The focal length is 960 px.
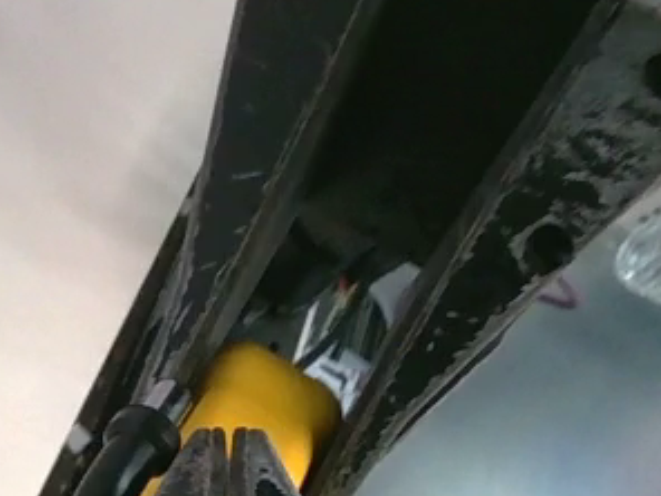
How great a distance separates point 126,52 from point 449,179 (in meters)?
0.474

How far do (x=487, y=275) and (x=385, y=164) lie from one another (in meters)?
0.043

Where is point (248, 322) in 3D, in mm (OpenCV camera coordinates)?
(-16, 15, 186)

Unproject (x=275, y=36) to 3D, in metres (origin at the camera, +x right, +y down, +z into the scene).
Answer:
(-0.009, -0.033, 0.154)

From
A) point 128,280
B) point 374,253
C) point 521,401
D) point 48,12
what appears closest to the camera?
point 374,253

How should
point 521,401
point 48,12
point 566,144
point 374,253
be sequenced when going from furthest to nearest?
point 521,401, point 48,12, point 374,253, point 566,144

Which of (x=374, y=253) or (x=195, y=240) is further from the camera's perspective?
(x=374, y=253)

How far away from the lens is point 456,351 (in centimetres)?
16.4

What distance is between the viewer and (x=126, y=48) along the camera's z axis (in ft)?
2.052

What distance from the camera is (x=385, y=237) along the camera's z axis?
209 millimetres

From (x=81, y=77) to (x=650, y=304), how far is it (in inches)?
20.86

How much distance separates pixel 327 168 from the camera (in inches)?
7.94

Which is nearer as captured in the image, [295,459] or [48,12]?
[295,459]

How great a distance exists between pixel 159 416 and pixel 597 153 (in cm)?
8.0

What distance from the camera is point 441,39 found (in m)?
0.168

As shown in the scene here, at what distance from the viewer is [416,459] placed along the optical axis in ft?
1.969

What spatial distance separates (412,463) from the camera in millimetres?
597

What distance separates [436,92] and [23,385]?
1.149 ft

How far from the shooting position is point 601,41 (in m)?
0.138

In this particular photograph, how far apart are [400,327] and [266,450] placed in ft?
0.150

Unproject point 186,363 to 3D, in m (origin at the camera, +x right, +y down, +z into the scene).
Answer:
(-0.026, 0.021, 0.168)

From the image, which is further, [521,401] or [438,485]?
[521,401]

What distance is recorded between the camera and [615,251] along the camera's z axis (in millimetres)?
858
